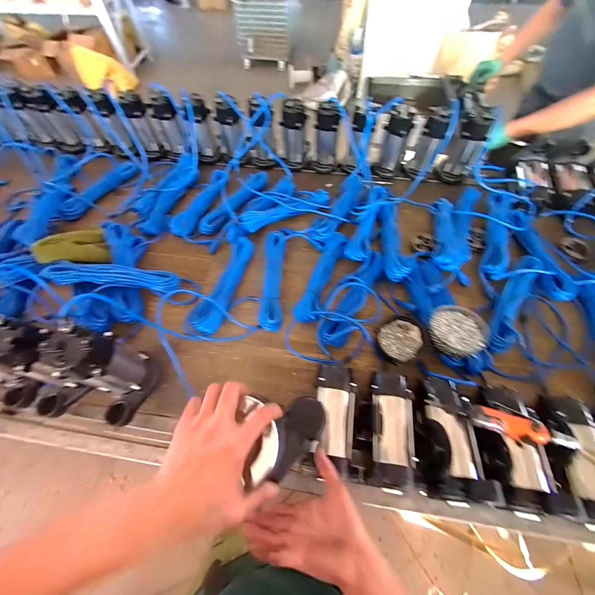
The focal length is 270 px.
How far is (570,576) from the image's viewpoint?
123.1cm

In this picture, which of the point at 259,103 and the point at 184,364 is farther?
the point at 259,103

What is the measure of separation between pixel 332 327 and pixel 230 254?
418 millimetres

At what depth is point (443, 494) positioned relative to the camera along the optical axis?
0.521m

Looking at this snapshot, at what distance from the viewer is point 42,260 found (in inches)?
32.51

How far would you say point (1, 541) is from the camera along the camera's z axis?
51.37 inches

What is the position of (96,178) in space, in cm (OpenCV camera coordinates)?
(-84.5, -50.1, 112.7)

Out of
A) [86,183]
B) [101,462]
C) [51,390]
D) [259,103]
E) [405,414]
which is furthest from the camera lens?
[101,462]

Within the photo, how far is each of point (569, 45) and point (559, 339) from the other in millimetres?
1066

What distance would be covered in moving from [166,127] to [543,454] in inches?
62.03

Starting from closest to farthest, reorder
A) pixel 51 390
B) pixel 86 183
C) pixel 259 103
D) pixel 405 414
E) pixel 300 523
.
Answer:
pixel 300 523
pixel 405 414
pixel 51 390
pixel 259 103
pixel 86 183

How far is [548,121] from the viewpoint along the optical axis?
39.38 inches

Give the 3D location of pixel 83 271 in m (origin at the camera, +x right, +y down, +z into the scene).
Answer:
(-0.634, -0.076, 0.797)

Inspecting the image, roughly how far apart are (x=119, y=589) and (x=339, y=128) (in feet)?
6.992

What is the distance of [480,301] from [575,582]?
147.6cm

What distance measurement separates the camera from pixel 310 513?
1.265ft

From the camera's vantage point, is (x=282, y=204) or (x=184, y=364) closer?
(x=184, y=364)

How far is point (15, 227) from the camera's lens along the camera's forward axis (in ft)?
3.087

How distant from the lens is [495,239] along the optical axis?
0.903 meters

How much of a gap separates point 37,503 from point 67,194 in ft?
5.298

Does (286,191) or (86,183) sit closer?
(286,191)

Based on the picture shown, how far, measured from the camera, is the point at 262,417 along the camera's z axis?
293mm

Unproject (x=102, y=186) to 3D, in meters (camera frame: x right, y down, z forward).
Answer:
(-0.793, -0.452, 1.095)
